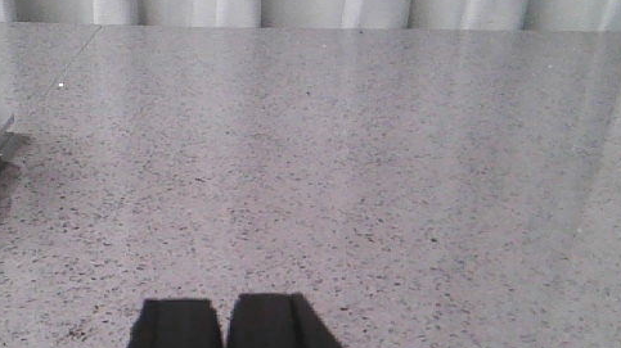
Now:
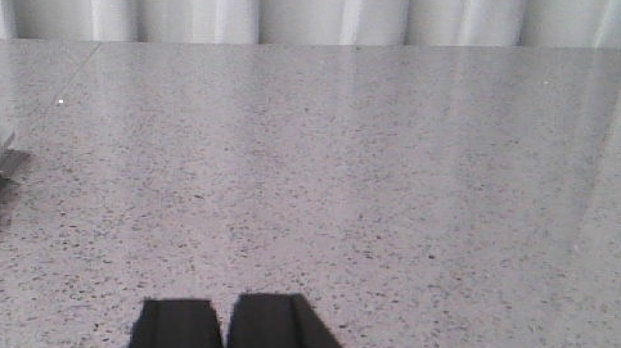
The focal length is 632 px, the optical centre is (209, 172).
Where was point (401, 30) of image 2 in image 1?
[404, 14]
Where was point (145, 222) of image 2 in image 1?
[146, 205]
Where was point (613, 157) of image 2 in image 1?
[618, 141]
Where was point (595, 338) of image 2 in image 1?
[599, 321]
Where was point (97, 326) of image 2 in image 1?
[96, 308]
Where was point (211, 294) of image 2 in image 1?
[211, 277]
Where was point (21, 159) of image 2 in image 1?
[20, 142]
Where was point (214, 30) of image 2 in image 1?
[215, 13]
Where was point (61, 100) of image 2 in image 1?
[61, 84]
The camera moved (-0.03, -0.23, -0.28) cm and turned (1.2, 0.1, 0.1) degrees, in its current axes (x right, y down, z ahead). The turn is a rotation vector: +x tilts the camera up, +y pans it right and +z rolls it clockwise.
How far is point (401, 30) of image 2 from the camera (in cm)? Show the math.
Match in image 1: (404, 14)
Lens distortion: small
With the camera's turn undone = (404, 14) rotated by (-1.2, -0.1, -0.1) degrees = (402, 28)
Parallax in y = 28 - 30 = -2 px, too small to triangulate
Depth by eye ≈ 70.0 cm
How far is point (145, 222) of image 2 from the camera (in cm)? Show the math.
Match in image 1: (146, 205)
Lens distortion: small
With the camera's turn undone = (146, 205) rotated by (-1.2, -0.1, -0.1) degrees = (145, 218)
Parallax in y = 218 - 222 = -4 px, too small to triangulate
Depth by eye ≈ 33.4 cm
